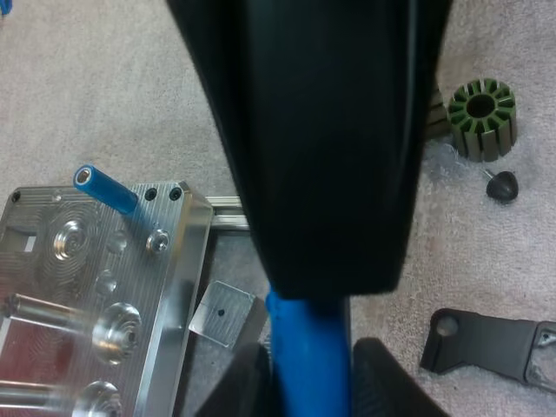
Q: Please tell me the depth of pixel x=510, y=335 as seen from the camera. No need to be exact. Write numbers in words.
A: thirty-one centimetres
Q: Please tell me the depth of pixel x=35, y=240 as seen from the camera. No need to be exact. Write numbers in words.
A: forty-two centimetres
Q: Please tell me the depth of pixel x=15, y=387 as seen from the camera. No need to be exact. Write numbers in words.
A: thirty-four centimetres
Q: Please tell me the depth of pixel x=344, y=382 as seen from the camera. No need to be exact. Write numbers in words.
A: ten centimetres
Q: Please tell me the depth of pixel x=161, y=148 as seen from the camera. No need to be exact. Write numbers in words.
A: forty-eight centimetres
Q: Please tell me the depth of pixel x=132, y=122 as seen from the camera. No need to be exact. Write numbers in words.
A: fifty-one centimetres
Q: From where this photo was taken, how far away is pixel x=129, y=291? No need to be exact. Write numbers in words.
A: thirty-seven centimetres
